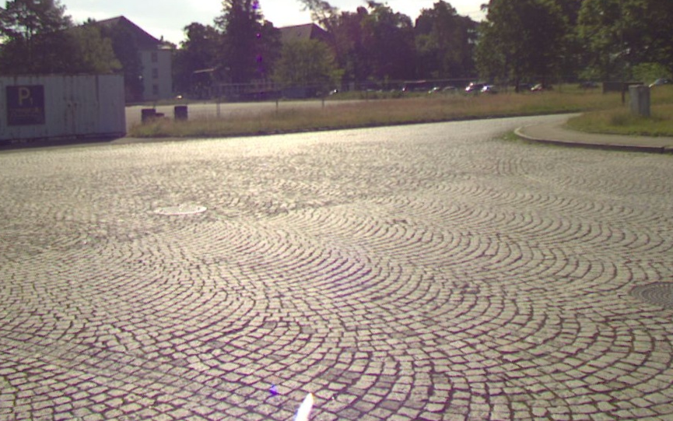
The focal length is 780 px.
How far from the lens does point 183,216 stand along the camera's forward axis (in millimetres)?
10092

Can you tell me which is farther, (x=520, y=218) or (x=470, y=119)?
(x=470, y=119)

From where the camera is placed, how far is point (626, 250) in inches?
293

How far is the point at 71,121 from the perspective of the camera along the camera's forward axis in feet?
97.7

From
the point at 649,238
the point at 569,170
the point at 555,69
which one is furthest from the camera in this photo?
the point at 555,69

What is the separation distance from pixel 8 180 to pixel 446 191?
30.3 feet

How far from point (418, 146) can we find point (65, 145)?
1478 cm

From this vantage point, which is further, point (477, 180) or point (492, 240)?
point (477, 180)

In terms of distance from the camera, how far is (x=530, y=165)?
51.7 ft

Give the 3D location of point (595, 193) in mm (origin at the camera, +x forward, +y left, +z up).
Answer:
(11269, -3556, 261)

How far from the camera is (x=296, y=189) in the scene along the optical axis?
1244cm

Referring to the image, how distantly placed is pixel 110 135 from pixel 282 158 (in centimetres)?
1423

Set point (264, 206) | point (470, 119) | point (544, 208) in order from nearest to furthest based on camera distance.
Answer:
1. point (544, 208)
2. point (264, 206)
3. point (470, 119)

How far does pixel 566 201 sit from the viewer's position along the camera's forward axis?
34.3 feet

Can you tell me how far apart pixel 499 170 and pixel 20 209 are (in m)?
8.53

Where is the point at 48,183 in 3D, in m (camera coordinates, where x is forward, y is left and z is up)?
(14.87, 5.67, 0.49)

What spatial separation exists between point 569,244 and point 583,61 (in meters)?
74.7

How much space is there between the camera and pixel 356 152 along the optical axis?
816 inches

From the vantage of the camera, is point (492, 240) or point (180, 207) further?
point (180, 207)

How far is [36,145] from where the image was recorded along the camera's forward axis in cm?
2898

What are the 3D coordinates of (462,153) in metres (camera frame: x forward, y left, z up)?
(19.68, -3.08, 1.40)

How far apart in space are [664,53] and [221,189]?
67839 mm

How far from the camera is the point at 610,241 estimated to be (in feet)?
26.0
